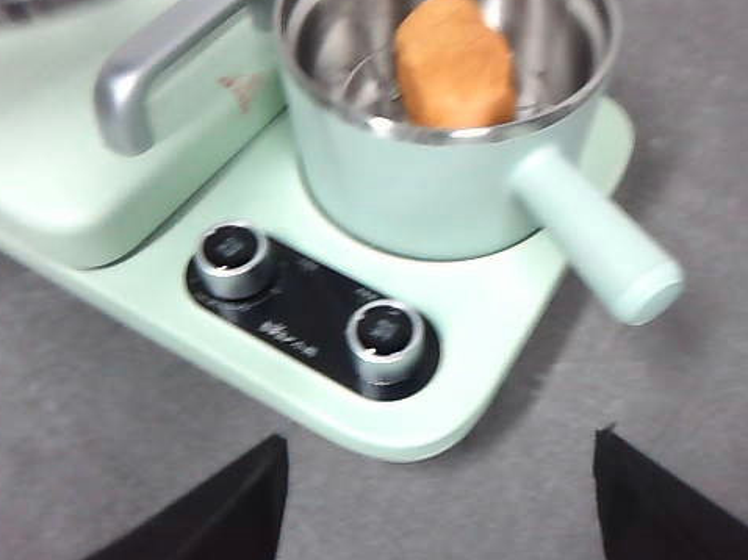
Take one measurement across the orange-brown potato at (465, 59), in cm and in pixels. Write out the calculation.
Real size ≈ 5.5 cm
Endpoints: (394, 69), (510, 53)
Size in pixels = sqrt((510 - 394)^2 + (69 - 53)^2) = 117 px
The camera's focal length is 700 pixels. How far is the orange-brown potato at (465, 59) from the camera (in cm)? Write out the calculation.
Distance = focal length * real size / size in pixels = 700 * 5.5 / 117 = 32.9 cm
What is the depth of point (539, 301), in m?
0.343
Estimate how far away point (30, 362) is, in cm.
37.6
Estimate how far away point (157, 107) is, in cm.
34.6
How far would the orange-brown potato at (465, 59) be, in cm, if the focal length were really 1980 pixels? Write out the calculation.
Distance = focal length * real size / size in pixels = 1980 * 5.5 / 117 = 93.1 cm
